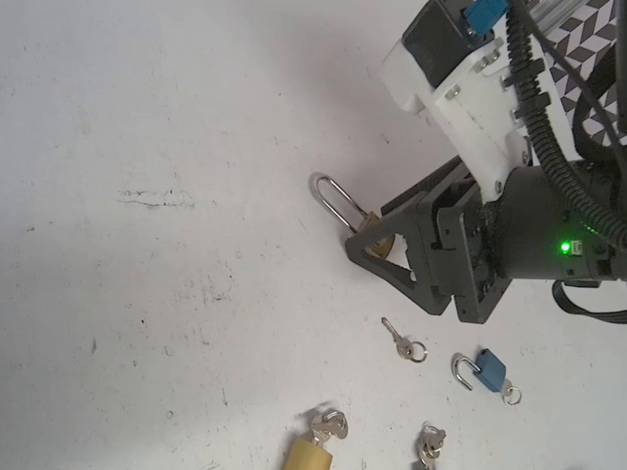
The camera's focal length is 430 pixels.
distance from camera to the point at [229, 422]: 0.21 m
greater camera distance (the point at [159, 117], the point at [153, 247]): the point at [159, 117]
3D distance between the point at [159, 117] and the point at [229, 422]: 0.17 m
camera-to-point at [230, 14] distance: 0.33 m
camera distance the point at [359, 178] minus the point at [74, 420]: 0.17 m
